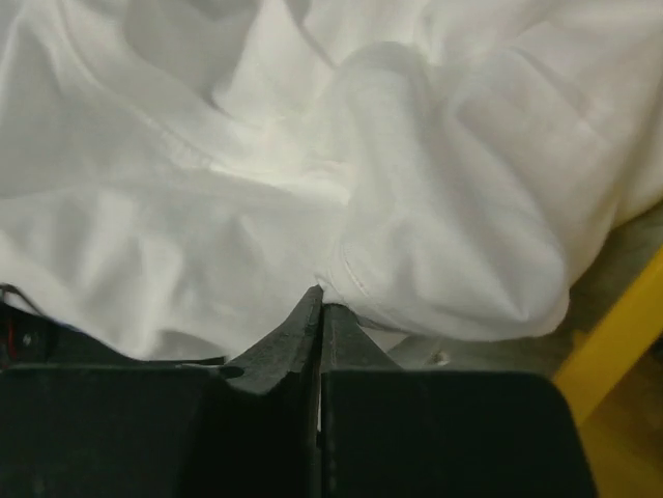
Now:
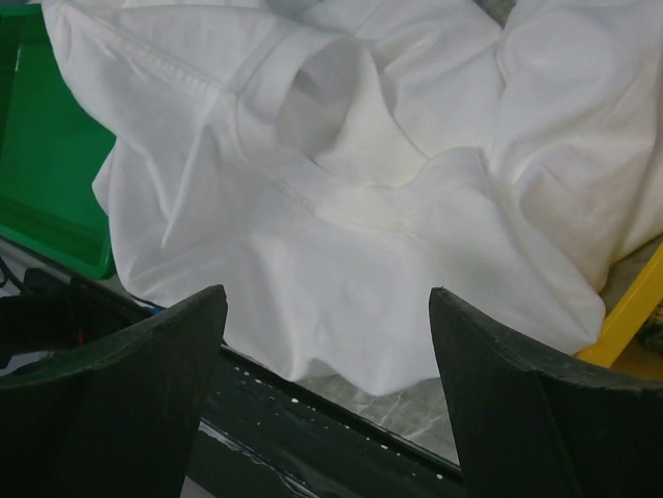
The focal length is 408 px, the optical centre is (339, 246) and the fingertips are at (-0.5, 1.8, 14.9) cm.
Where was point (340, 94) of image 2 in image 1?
[237, 6]
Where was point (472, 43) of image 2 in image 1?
out of view
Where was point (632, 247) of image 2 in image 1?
[641, 207]
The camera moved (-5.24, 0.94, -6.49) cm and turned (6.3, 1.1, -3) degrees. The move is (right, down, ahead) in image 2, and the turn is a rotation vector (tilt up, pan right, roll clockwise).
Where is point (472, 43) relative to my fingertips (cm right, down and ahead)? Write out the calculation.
In image 1: out of view, so can't triangulate
Depth by eye: about 25.5 cm
Right of the camera = (x - centre x) * depth / focal length = (472 - 339) * 25.5 / 408 = 8.3 cm
Down from the camera = (y - centre y) * depth / focal length = (43 - 246) * 25.5 / 408 = -12.7 cm
From the fingertips = (right, down, depth) - fingertips = (8.3, -12.7, 25.5) - (-0.5, 1.8, 14.9) = (8.8, -14.5, 10.6) cm
Between the fingers? no
